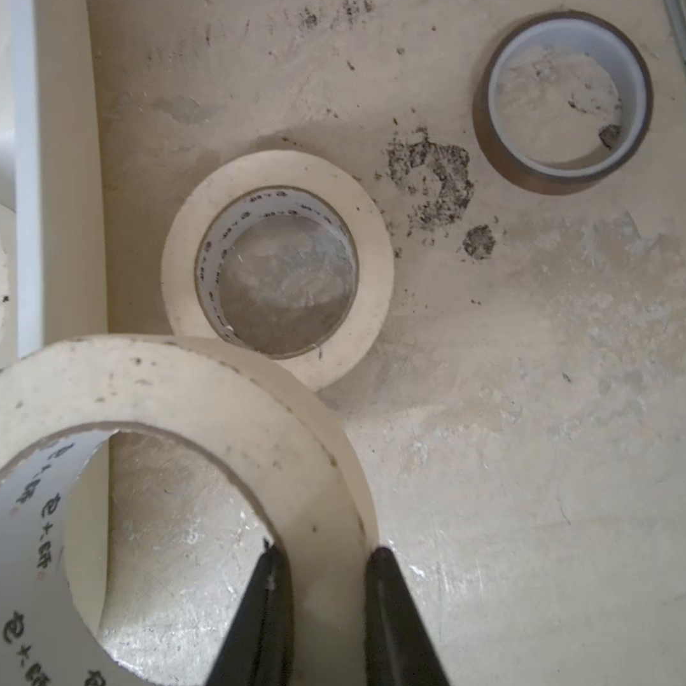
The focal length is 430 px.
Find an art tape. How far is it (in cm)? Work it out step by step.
Location: (566, 30)
Edge pixels: (521, 187), (606, 22)
Size in the image = √((606 − 521)² + (187 − 22)²) = 186 px
Real size ≈ 9.6 cm
Distance = focal length × real size / size in the image = 430 × 9.6 / 186 = 22.2 cm
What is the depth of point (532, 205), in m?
0.244
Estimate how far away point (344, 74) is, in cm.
25.4
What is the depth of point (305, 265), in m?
0.246
